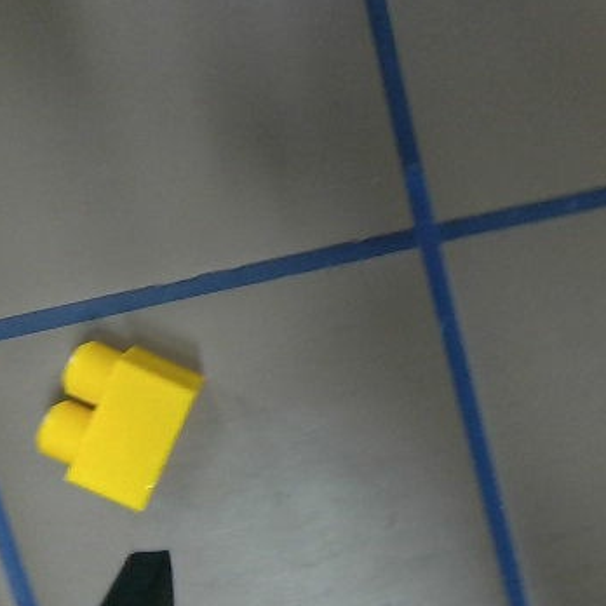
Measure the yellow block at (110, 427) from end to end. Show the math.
True span ≈ 6.7 cm
Opposite edges: (83, 486), (146, 350)
Span in the image = √((146 - 83)² + (486 - 350)²) = 150 px
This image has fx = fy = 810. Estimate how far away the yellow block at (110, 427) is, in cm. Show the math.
Distance from the camera = focal length · true span / span in the image = 810 · 6.7 / 150 = 36.2 cm
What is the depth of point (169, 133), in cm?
37.1
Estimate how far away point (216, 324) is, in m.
0.386
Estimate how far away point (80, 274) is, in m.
0.380
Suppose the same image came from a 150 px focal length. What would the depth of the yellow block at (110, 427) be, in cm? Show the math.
Distance from the camera = focal length · true span / span in the image = 150 · 6.7 / 150 = 6.7 cm
